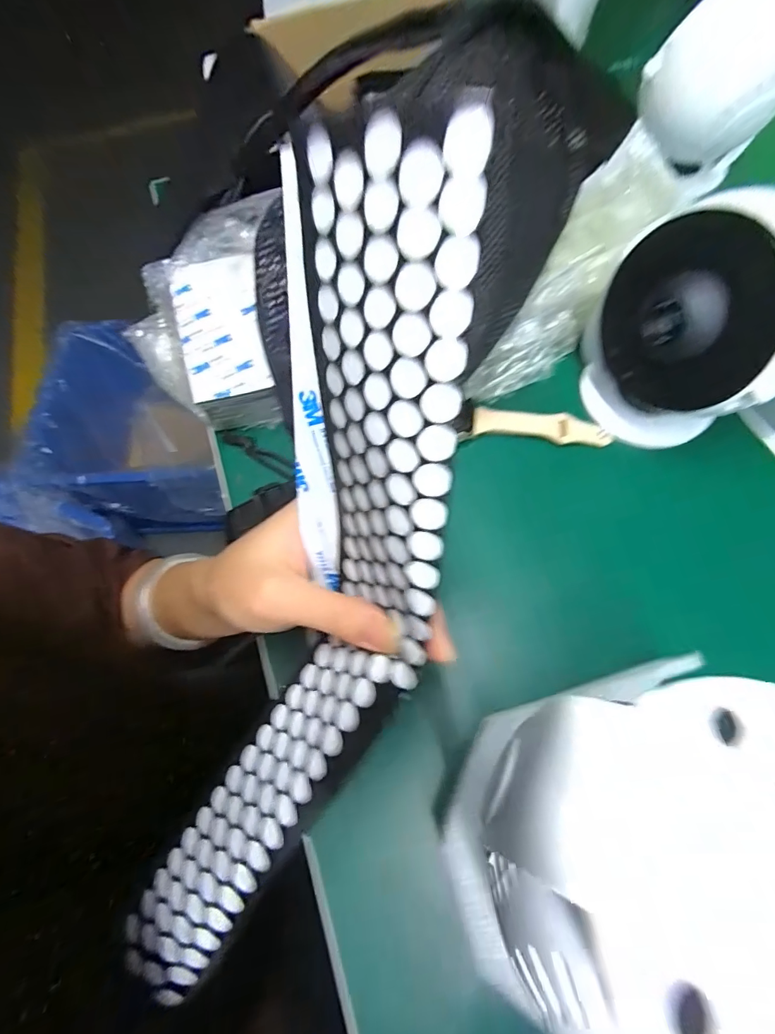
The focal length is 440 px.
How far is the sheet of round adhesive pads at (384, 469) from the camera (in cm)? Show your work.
Opposite edges: (356, 115), (177, 1007)
Actual span ≈ 33.0 cm
Span in pixels = √((356 - 177)² + (1007 - 115)²) = 910 px
Depth = focal length × actual span / span in pixels = 440 × 33.0 / 910 = 16.0 cm
